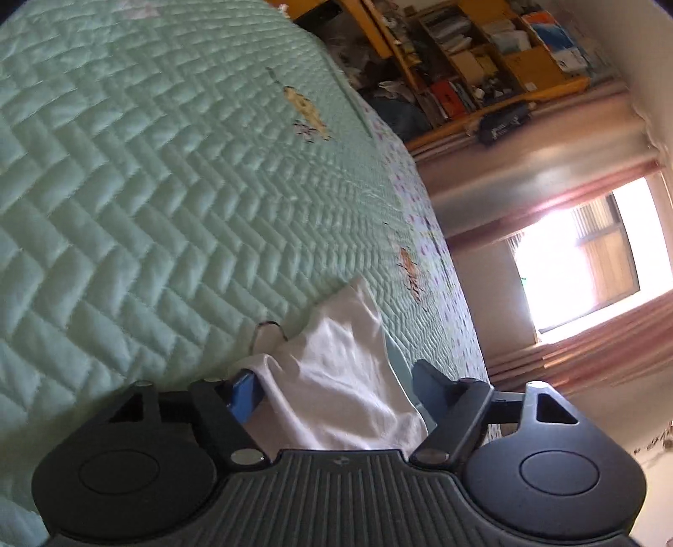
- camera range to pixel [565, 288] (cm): 235.1
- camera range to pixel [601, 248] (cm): 223.6
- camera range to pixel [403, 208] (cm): 70.4
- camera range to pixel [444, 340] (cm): 60.7
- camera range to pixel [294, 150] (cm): 27.6
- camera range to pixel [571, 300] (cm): 233.2
